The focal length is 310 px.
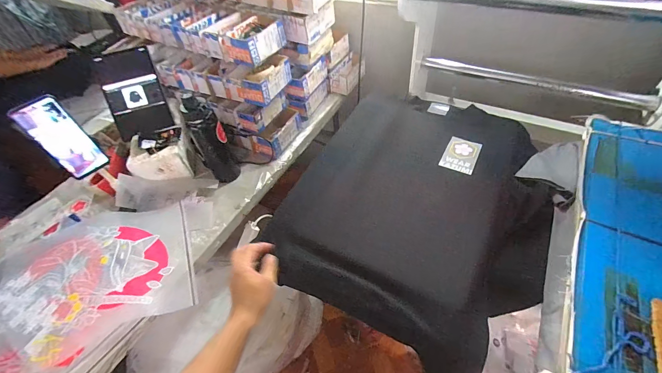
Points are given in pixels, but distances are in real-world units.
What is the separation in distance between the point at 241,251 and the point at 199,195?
412 millimetres

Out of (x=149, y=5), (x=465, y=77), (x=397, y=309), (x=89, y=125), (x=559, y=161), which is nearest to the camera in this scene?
(x=397, y=309)

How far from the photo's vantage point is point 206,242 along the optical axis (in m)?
0.81

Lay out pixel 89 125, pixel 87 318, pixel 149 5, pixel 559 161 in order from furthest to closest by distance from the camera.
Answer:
pixel 89 125
pixel 149 5
pixel 559 161
pixel 87 318

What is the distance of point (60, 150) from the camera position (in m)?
0.63

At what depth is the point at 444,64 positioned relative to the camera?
0.92 metres

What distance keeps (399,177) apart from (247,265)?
15.65 inches

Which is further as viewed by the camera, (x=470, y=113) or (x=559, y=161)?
(x=470, y=113)

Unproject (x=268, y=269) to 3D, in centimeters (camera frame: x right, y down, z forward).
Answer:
(-10.6, 14.1, 51.9)

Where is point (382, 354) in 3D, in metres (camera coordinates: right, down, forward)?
(0.215, 0.700, 1.273)

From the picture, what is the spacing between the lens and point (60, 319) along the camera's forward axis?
66.1 cm

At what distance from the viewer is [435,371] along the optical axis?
52.9 cm

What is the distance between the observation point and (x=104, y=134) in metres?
1.07

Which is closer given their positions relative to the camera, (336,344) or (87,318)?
(87,318)

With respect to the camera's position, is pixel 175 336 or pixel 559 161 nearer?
pixel 559 161

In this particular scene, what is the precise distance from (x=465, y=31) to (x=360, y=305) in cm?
100.0

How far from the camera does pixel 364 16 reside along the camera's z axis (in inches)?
41.16

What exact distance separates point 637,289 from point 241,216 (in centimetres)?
82.7

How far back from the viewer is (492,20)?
3.385ft

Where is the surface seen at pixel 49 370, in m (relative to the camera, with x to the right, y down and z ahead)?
(-0.573, 0.375, 0.625)

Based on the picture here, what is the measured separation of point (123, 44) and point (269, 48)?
656 millimetres

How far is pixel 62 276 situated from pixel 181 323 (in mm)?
369

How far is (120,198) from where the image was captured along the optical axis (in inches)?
32.70
